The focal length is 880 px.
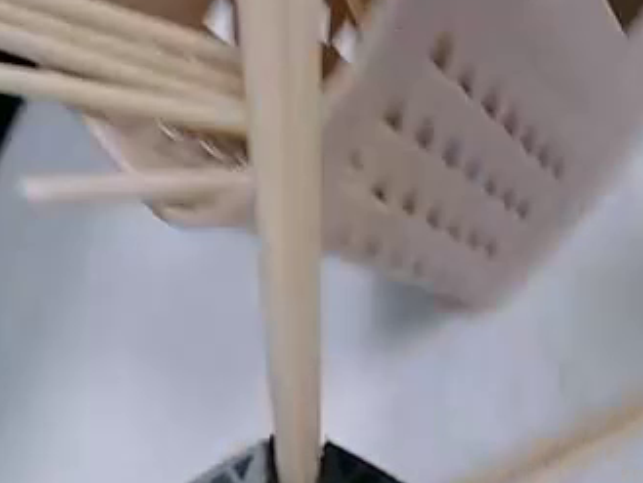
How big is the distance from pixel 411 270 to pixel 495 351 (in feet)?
0.221

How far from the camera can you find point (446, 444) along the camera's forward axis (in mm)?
312

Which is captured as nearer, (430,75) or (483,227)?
(430,75)

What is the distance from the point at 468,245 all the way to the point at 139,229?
18.8cm

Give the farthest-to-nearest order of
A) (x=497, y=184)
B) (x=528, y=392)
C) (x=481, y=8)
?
(x=528, y=392)
(x=497, y=184)
(x=481, y=8)

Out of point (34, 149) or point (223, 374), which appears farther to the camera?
point (34, 149)

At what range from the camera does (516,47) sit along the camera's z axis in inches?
8.39

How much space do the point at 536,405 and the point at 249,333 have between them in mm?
126

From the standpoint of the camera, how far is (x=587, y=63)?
0.241 metres

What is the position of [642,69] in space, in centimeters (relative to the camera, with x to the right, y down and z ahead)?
(9.5, -5.0, 26.4)

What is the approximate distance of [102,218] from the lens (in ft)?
1.383

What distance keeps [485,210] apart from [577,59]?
50 mm

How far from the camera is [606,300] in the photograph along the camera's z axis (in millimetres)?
292

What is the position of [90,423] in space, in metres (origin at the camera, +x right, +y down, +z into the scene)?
(-0.106, 0.084, 0.404)

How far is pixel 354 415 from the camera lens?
33.3 cm

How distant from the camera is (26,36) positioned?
0.186 meters

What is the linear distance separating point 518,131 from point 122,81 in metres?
0.109

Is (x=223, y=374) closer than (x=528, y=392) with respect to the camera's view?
No

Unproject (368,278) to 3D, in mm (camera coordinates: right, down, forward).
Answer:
(18, 14, 341)

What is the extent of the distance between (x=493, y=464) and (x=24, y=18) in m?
0.207

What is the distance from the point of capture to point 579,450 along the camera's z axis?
0.287 m

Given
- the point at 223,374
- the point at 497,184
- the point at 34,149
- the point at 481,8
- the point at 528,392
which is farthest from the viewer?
the point at 34,149

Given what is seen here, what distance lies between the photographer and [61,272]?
431 mm
